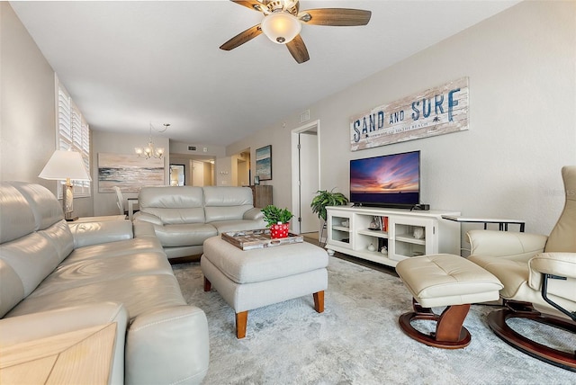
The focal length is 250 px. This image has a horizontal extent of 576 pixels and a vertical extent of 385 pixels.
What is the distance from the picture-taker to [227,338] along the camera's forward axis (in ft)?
4.89

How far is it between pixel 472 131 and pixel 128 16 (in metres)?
3.30

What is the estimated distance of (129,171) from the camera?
6.46m

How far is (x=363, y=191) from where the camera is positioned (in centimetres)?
322

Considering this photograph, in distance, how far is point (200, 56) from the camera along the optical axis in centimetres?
280

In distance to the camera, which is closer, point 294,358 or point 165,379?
point 165,379

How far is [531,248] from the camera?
1702 mm

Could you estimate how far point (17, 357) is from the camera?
0.48 metres

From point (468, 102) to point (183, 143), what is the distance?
24.4 ft

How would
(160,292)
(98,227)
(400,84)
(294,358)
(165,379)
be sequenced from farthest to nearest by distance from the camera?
1. (400,84)
2. (98,227)
3. (294,358)
4. (160,292)
5. (165,379)

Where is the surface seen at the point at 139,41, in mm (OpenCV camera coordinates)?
(-1510, -1537, 2506)

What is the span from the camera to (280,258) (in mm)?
1632

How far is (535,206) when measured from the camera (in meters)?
1.98

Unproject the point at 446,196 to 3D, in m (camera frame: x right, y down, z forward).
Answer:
(1.65, 0.04, 2.55)

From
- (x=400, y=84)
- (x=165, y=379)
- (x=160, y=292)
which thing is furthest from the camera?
(x=400, y=84)

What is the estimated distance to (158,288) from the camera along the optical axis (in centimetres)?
114

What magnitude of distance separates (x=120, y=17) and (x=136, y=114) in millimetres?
3134

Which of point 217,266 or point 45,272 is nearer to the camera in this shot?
point 45,272

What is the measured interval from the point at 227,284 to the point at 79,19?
8.68 feet

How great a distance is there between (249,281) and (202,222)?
7.47ft

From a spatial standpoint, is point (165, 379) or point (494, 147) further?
point (494, 147)

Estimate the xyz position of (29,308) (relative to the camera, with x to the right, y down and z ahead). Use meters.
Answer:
(-1.02, 0.46, 0.97)

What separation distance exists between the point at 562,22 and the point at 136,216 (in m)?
4.45
